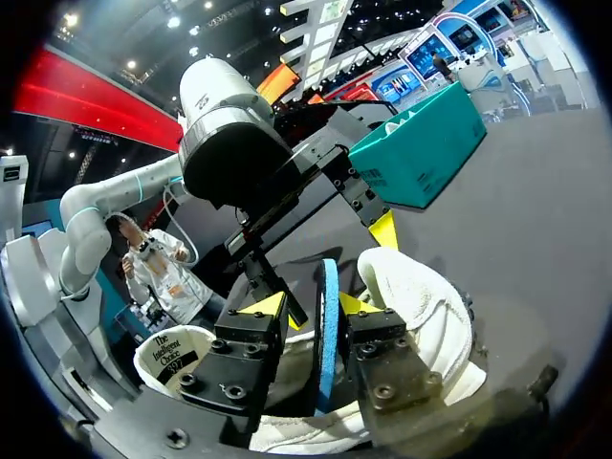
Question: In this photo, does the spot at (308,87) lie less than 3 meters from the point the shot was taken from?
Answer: Nope.

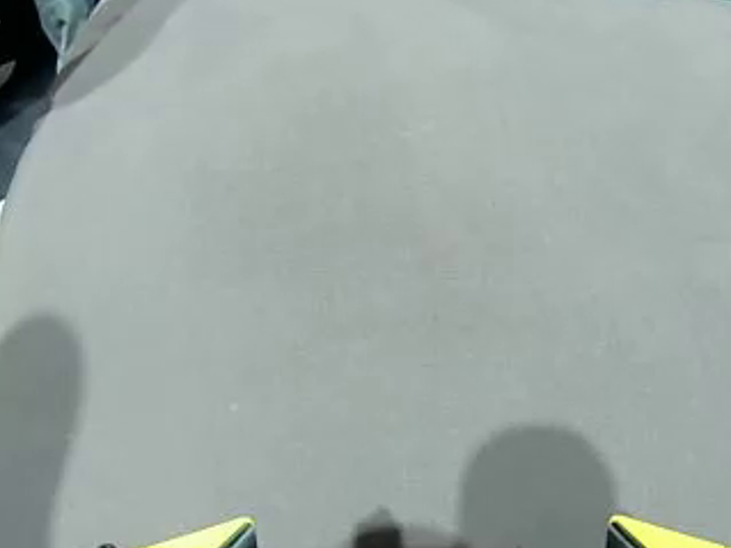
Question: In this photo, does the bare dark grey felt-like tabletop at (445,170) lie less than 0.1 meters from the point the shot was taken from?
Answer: Nope.

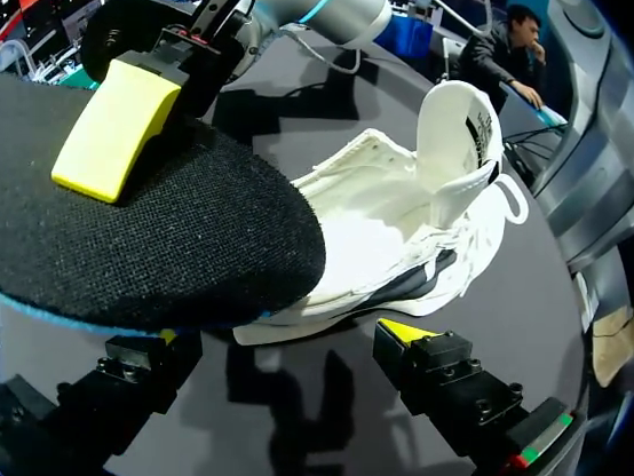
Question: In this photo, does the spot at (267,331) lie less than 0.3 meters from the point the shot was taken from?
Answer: Yep.

